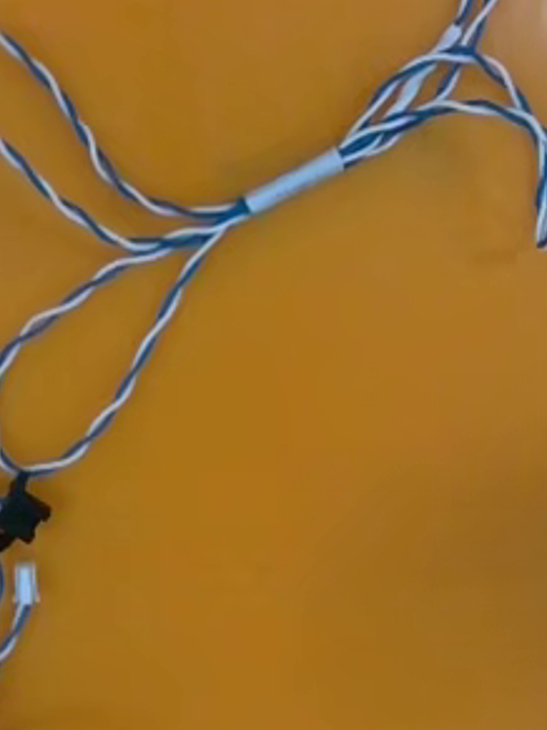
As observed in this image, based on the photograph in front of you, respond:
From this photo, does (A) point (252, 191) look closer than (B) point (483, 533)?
Yes

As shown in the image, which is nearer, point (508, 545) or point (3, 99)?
point (3, 99)

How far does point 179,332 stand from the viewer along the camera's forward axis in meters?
0.201

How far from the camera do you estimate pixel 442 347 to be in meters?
0.208

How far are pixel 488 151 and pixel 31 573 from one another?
4.98 inches

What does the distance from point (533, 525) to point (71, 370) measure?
0.343ft

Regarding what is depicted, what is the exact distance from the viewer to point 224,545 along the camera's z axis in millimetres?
211

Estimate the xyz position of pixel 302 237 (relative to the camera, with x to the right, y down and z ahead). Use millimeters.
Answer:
(6, -25, 201)

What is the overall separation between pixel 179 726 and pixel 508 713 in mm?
75

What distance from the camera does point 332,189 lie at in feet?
0.655

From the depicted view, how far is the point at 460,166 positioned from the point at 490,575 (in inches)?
3.45

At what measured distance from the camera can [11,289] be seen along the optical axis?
0.644 ft

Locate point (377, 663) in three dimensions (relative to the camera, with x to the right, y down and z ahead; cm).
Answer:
(2.3, 6.7, 21.9)

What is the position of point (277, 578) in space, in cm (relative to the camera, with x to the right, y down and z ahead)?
(0.1, 4.7, 21.3)

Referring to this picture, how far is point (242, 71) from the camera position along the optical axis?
19.4 centimetres

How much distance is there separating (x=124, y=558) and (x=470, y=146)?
11.0 cm

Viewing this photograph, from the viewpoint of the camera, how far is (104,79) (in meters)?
0.192

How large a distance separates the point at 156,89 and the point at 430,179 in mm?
56

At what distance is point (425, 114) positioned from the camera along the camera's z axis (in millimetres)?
194

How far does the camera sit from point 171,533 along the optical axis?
0.685 ft
